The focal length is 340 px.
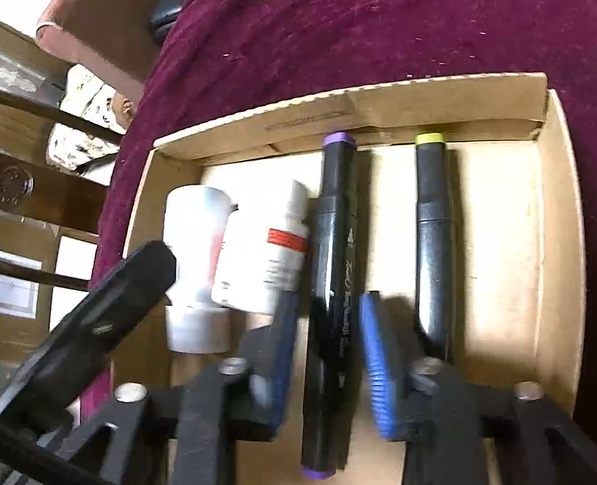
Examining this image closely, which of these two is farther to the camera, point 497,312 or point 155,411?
point 497,312

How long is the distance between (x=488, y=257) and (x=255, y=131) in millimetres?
113

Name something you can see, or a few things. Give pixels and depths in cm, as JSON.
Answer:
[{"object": "plain white bottle", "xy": [193, 253], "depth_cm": 14.7}, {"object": "shallow cardboard box", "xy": [562, 208], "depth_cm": 7.8}, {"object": "red label", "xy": [286, 240], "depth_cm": 12.9}]

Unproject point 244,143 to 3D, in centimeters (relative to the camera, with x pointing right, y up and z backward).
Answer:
(-2.7, 4.9, -16.3)

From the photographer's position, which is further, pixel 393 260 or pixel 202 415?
pixel 393 260

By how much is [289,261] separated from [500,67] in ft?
0.408

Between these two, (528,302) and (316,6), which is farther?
(316,6)

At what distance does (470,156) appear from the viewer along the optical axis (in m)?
0.116

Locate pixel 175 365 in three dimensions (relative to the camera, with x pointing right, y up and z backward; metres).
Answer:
(-0.075, -0.075, -0.186)

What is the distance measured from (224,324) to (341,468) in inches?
3.30

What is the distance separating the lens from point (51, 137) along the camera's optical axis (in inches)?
73.52

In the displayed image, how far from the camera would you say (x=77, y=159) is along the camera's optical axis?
1702mm

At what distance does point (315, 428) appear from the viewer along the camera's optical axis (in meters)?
0.117

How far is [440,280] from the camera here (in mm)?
103

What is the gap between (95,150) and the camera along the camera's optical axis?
61.42 inches

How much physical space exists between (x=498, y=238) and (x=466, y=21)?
11.0cm

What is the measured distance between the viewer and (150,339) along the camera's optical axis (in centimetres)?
18.2

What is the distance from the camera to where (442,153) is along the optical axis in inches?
4.46
